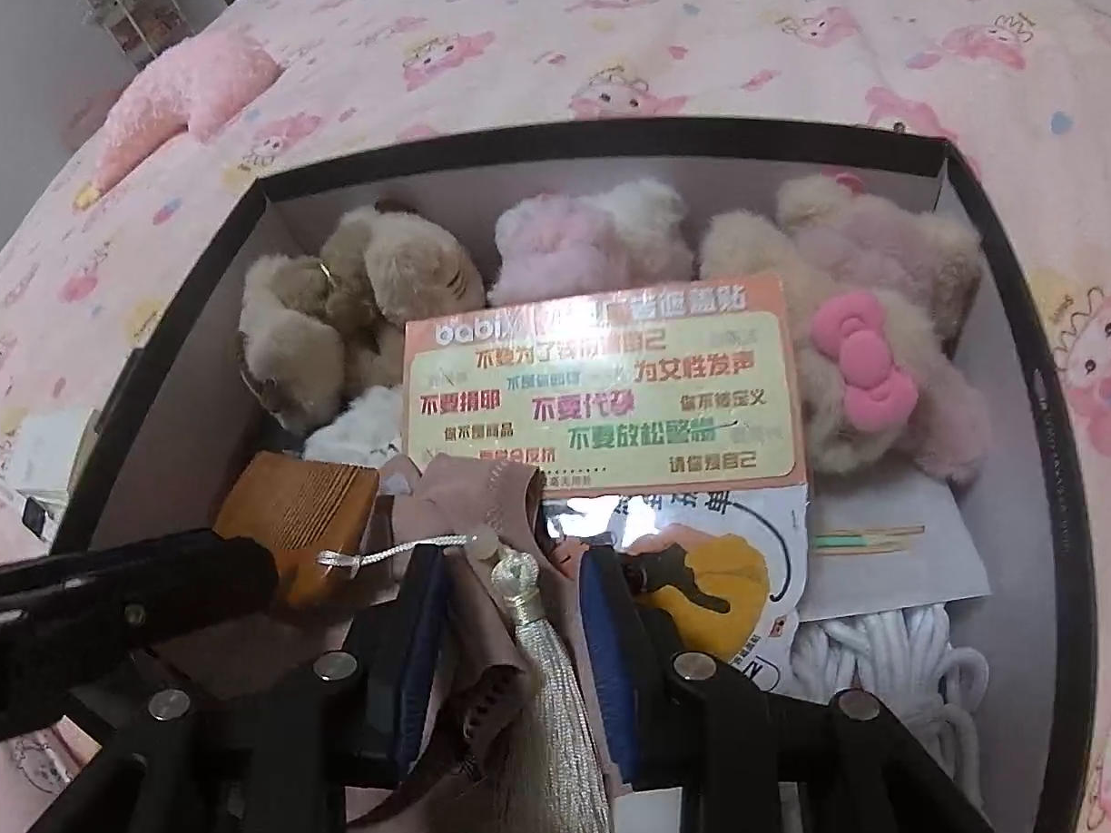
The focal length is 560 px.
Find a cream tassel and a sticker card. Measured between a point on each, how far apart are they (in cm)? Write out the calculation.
Cream tassel: at (554, 711), depth: about 10.5 cm
Sticker card: at (599, 385), depth: about 14.0 cm
Difference across the image: about 7.1 cm
Depth difference = 14.0 - 10.5 = 3.5 cm
Straight-line distance = sqrt(difference across the image^2 + depth difference^2) = sqrt(7.1^2 + 3.5^2) = 7.9 cm
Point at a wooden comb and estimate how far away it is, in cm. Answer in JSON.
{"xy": [299, 521], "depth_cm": 15.1}
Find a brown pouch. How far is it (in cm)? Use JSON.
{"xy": [467, 512], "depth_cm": 13.3}
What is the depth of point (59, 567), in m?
0.11
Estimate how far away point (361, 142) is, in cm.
37.5
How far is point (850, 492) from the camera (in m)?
0.14
